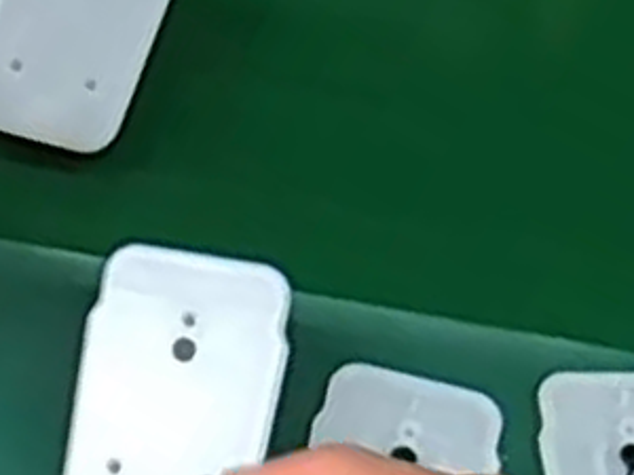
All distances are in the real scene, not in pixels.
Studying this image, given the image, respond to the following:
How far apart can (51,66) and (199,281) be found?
87mm

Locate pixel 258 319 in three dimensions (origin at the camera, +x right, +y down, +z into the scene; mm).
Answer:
(-13, 19, 330)

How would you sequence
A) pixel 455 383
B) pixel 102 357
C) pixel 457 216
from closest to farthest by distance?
pixel 102 357
pixel 455 383
pixel 457 216

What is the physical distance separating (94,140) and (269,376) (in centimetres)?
9.3

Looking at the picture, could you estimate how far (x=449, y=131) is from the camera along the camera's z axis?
0.456 metres

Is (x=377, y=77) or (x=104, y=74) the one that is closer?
(x=104, y=74)

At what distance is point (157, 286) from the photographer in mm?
332

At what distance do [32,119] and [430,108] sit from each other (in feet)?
0.441

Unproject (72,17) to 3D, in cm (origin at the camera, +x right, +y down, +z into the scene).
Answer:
(-6.5, -5.8, 38.8)

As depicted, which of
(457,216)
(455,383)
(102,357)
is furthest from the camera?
(457,216)

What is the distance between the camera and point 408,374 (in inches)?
14.46

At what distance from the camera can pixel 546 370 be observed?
0.372 meters

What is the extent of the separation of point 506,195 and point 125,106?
0.127m

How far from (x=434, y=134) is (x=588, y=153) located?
54mm

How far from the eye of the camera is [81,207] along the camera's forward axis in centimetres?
38.9

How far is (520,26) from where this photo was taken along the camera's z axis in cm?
49.2

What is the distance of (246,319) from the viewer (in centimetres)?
33.0

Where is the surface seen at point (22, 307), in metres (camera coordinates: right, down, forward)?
(-0.075, 0.018, 0.370)

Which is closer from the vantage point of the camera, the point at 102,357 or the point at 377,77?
the point at 102,357

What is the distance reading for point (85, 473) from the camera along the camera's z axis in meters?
0.320

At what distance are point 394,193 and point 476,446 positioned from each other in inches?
4.01

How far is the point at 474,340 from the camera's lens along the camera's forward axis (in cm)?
37.4
